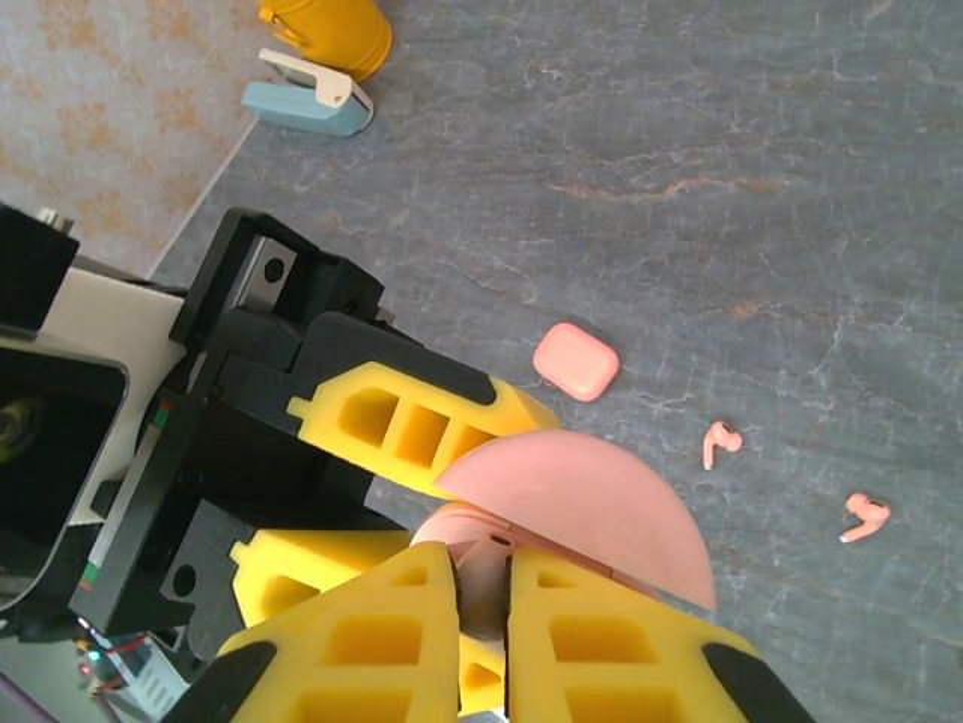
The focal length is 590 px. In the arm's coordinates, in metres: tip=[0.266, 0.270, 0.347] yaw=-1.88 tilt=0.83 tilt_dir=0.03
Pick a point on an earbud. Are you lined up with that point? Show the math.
Earbud: at (719, 436)
Where the gripper would land if lowered vertically: (489, 578)
Offset right in the image ~ 0.046 m
Offset up in the image ~ 0.077 m
Image right, in the arm's axes = (cos(yaw), sin(yaw)) = (cos(-1.88), sin(-1.88)) = (-0.304, -0.953)
Image up, in the arm's axes = (-sin(yaw), cos(yaw)) = (0.953, -0.304)
Move = offset right * image right + offset up * image up = 0.046 * (-0.304, -0.953) + 0.077 * (0.953, -0.304) = (0.059, -0.067) m
Target = tip + move = (0.266, 0.270) + (0.059, -0.067) = (0.325, 0.203) m
Distance to move = sqrt(0.059**2 + (-0.067)**2) = 0.089 m
Lined up (within 0.02 m)? 0.089 >= 0.02, so no
